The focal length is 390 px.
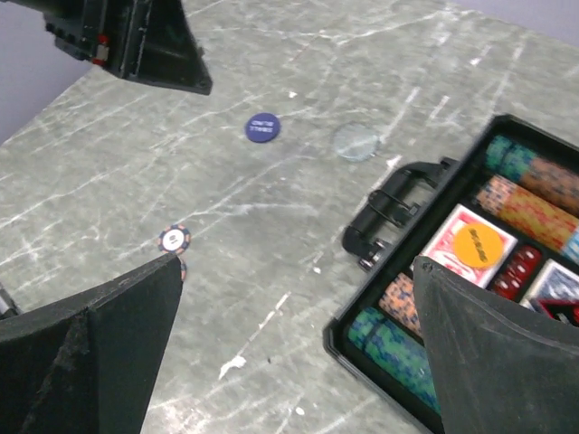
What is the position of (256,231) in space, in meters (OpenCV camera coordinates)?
(-0.039, 0.018, 0.472)

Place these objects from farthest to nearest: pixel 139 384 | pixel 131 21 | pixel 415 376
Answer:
pixel 415 376 → pixel 131 21 → pixel 139 384

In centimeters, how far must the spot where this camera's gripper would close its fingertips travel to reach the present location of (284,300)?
29.0

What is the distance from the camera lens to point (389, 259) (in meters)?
0.38

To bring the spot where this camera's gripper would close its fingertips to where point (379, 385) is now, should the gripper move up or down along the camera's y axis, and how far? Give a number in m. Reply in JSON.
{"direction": "down", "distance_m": 0.128}

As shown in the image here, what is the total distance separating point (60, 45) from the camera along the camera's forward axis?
288 millimetres

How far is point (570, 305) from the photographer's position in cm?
34.3

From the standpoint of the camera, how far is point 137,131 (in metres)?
0.58

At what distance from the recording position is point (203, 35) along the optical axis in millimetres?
640

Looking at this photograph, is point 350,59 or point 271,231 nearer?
point 271,231

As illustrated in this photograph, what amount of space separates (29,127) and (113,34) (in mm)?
464

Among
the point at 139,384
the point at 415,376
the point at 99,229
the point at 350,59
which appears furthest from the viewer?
the point at 350,59

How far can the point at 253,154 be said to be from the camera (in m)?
0.52

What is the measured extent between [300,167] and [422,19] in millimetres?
302

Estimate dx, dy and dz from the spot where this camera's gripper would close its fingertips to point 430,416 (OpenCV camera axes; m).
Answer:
(0.117, 0.151, 0.175)

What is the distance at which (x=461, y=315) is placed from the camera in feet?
0.32

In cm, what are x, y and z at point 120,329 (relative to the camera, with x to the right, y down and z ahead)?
(-4.4, 3.0, 10.5)

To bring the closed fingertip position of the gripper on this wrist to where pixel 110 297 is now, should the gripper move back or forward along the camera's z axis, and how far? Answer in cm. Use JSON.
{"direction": "back", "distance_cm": 4.8}

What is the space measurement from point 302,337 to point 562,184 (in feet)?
1.00

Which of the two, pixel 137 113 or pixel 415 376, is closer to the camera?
pixel 415 376

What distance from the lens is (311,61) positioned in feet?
1.88

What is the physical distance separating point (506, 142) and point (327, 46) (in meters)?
0.30

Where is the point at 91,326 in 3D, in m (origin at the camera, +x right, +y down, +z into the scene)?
(-0.045, 0.025, 0.092)

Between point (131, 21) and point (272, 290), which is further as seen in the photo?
point (272, 290)

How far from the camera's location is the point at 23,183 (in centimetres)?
57.5

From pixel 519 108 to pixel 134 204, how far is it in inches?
19.96

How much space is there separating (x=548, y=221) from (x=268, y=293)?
0.966 feet
